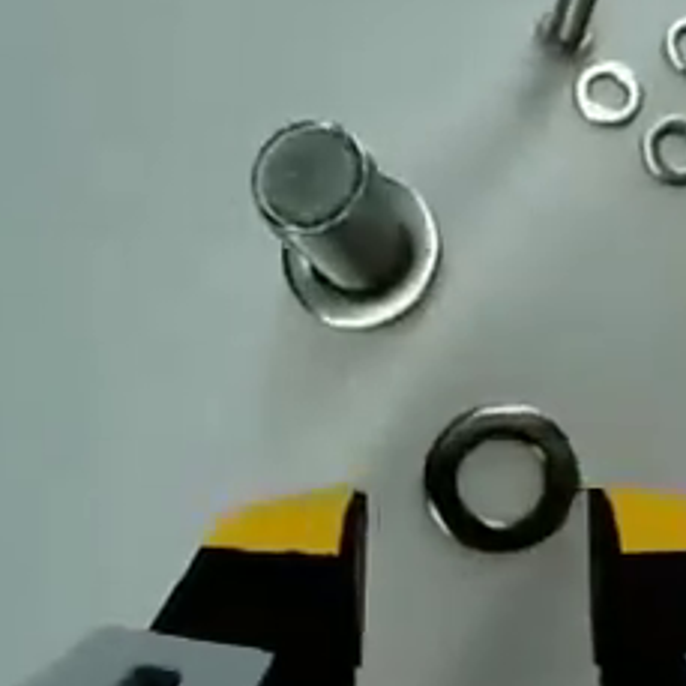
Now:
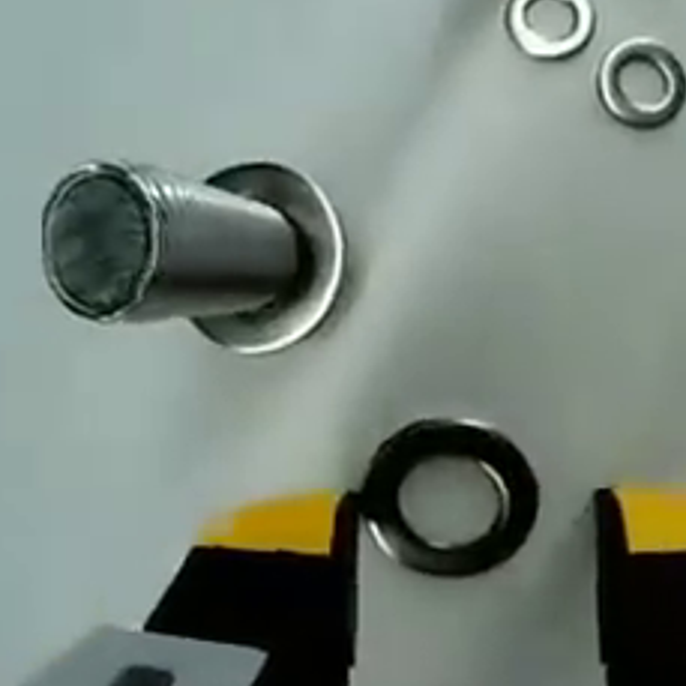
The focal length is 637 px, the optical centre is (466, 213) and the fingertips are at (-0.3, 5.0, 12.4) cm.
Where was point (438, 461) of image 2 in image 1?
[496, 442]
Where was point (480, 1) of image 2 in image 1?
[553, 74]
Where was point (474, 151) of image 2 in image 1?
[542, 190]
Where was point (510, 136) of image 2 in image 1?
[571, 182]
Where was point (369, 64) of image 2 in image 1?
[459, 112]
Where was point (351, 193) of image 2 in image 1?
[439, 212]
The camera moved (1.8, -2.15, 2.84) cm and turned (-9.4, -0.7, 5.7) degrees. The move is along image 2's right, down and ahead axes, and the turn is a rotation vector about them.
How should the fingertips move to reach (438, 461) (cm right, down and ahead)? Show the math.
Same point in image 1: (496, 442)
Lens distortion: small
Without the rotation = (496, 442) rotated by (9.4, 0.7, -5.7) degrees = (519, 326)
Disparity in y = 326 - 461 = -135 px
Pixels from centre = 326 - 213 = 113 px
Depth = (focal length * move down - pixels from centre * move ahead) / disparity = (637 * (-2.15) - 113 * 2.84) / (-135) = (-1369.55 - 320.92) / (-135) = -1690.47 / (-135) = 12.5 cm
Right of the camera ≈ -0.6 cm
Down from the camera ≈ 5.1 cm
From the fingertips = (right, down, depth) - fingertips = (-0.6, 5.1, 12.5) - (-0.3, 5.0, 12.4) = (-0.3, 0.1, 0.1) cm
Would the fingertips close on that exact spot? yes
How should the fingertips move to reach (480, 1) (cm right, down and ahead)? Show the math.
Same point in image 1: (553, 74)
Lens distortion: small
Without the rotation = (553, 74) rotated by (9.4, 0.7, -5.7) degrees = (545, -50)
Disparity in x = 545 - 480 = 65 px
Pixels from centre = 545 - 466 = 79 px
Depth = (focal length * move right - pixels from centre * move ahead) / disparity = (637 * 1.8 - 79 * 2.84) / 65 = (1146.6 - 224.36) / 65 = 922.24 / 65 = 14.2 cm
Right of the camera ≈ 0.3 cm
Down from the camera ≈ -4.9 cm
From the fingertips = (right, down, depth) - fingertips = (0.3, -4.9, 14.2) - (-0.3, 5.0, 12.4) = (0.6, -9.9, 1.8) cm
Would the fingertips close on that exact spot? no
